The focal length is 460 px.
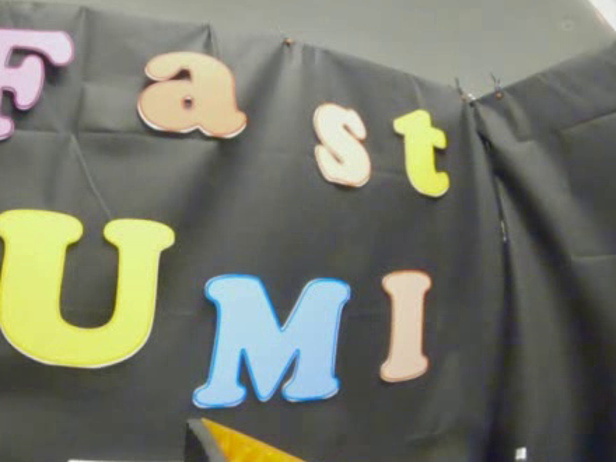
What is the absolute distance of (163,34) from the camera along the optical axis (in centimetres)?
101.5

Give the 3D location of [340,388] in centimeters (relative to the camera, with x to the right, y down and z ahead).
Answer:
(10.8, 39.9, 100.0)

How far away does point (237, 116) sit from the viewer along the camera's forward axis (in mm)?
1032

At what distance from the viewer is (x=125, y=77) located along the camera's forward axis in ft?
3.01

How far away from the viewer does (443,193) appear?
1.36 m

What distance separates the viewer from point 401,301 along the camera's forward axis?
1151 millimetres

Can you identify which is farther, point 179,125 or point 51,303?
point 179,125

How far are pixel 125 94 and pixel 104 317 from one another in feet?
1.85

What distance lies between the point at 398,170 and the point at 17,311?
1.06m

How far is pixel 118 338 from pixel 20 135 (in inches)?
20.15

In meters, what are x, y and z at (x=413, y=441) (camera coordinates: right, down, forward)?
(0.357, 0.600, 1.078)

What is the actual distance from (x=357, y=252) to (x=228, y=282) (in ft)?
1.18

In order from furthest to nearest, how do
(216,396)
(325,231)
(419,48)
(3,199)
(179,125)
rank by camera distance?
(419,48) > (325,231) > (179,125) > (216,396) > (3,199)

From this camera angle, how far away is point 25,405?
24.22 inches

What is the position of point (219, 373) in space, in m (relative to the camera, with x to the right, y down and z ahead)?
(-0.159, 0.320, 0.850)

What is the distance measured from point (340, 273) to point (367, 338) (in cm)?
18.8

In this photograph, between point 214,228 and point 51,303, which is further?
point 214,228

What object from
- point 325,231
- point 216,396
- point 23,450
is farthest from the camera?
point 325,231

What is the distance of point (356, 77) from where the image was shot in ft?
4.38

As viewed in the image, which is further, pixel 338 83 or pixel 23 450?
pixel 338 83

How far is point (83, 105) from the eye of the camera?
843 millimetres

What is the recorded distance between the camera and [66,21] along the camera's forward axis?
2.895 ft

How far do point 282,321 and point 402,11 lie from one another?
2.38 meters
